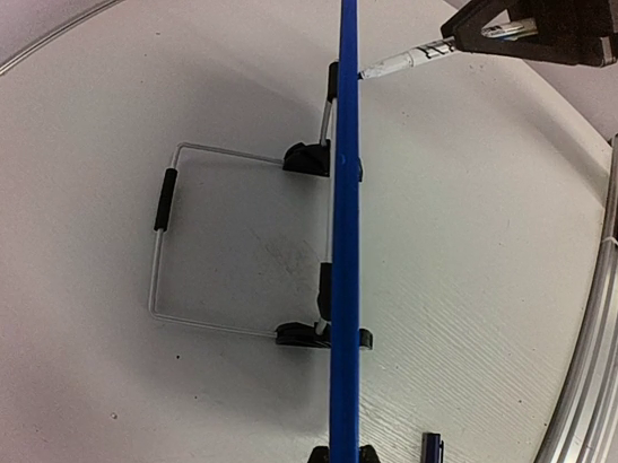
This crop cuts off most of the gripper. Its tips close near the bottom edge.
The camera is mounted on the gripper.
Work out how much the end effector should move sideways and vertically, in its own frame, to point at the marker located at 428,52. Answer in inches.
right by 1.7 in; up by 4.3 in

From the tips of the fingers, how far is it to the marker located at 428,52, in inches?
7.5 in

